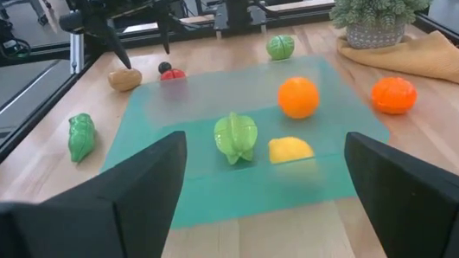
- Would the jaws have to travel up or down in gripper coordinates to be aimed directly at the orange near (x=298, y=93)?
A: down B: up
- A
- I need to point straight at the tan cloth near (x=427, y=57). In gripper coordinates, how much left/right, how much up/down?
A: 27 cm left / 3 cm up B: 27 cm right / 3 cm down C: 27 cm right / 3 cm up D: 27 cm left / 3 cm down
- B
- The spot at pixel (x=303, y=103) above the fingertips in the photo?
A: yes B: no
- A
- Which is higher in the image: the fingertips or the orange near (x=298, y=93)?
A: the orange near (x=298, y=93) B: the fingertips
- A
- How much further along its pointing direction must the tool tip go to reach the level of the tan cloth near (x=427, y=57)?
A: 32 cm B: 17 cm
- A
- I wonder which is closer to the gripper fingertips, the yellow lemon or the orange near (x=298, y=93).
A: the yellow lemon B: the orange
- A
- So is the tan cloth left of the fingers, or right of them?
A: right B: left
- A
